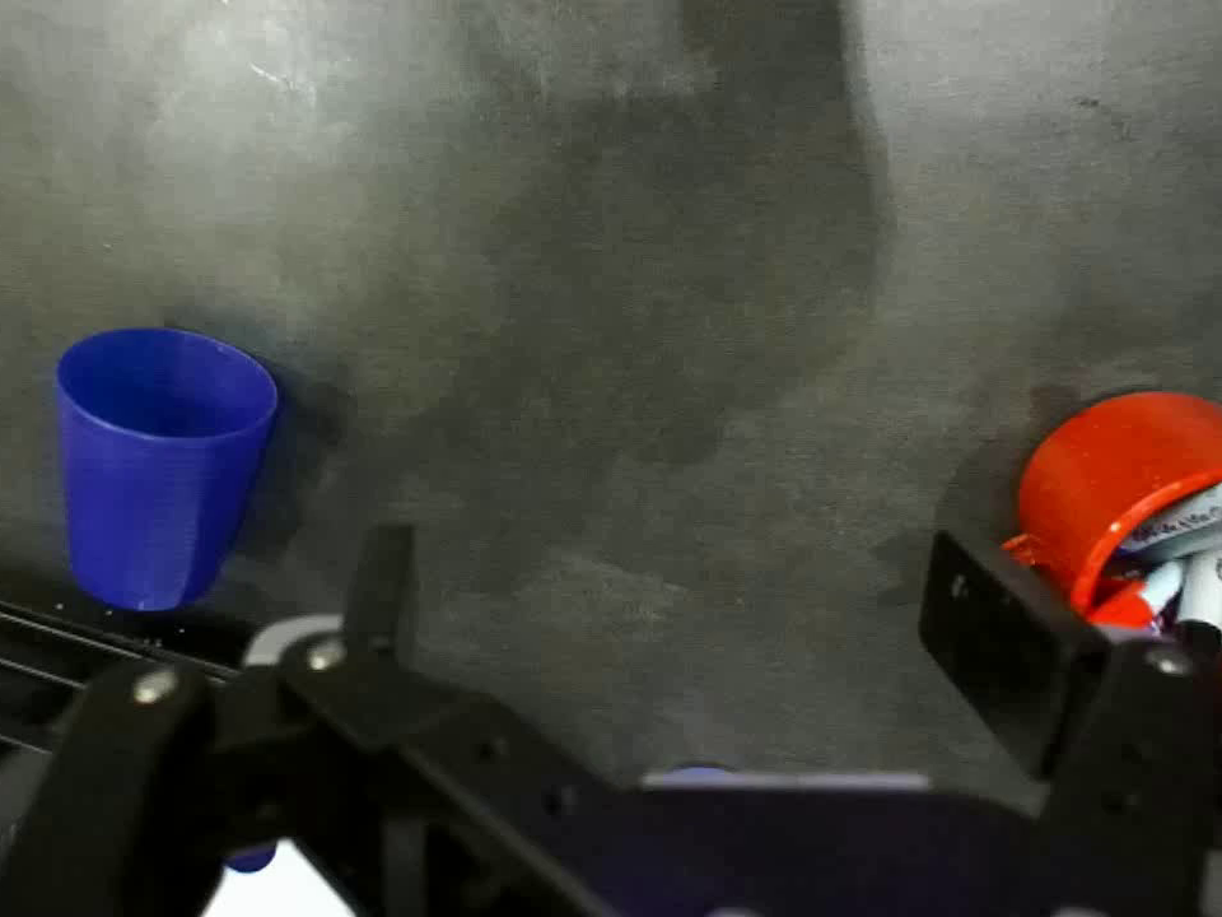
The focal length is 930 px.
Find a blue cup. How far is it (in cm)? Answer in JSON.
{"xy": [159, 497], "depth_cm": 36.5}
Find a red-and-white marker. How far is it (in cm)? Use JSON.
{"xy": [1141, 603], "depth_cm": 28.7}
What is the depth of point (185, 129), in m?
0.37
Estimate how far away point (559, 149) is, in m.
0.34
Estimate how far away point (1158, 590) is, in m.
0.29
